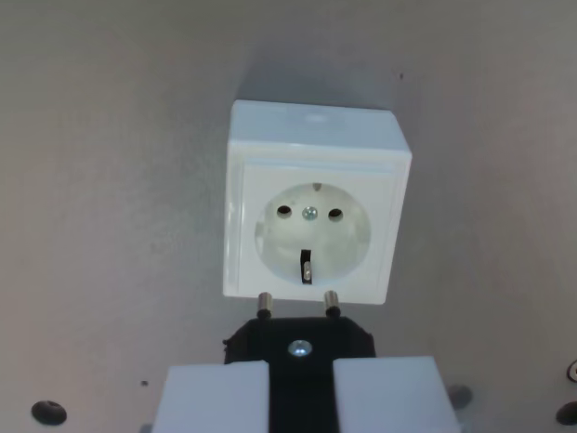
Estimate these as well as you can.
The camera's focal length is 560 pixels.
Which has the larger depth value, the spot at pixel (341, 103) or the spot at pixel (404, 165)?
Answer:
spot at pixel (341, 103)
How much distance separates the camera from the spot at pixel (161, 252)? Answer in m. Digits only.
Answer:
0.251
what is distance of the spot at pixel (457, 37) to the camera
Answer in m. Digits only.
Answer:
0.215
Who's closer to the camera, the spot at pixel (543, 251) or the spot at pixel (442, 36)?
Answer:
spot at pixel (442, 36)
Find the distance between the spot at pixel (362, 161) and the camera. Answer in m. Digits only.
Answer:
0.183
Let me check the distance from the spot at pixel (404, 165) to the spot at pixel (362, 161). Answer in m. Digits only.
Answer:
0.014
